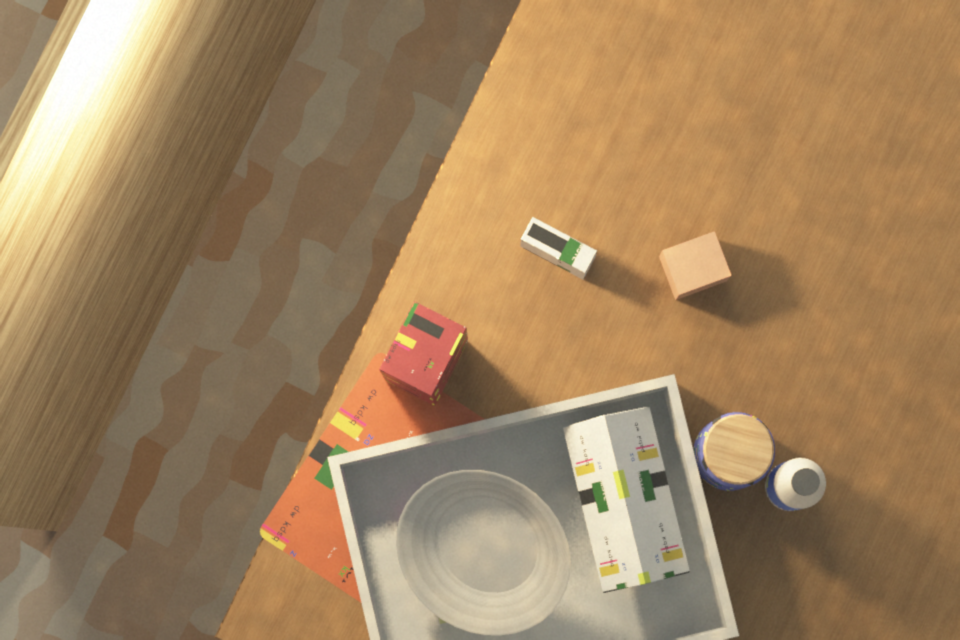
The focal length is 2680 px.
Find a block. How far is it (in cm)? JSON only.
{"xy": [695, 265], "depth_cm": 303.5}
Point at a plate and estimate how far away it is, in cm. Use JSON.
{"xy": [483, 552], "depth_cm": 299.0}
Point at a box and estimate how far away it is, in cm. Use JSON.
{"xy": [626, 499], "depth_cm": 297.0}
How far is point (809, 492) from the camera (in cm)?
290.5
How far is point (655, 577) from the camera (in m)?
2.972
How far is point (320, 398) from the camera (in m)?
3.825
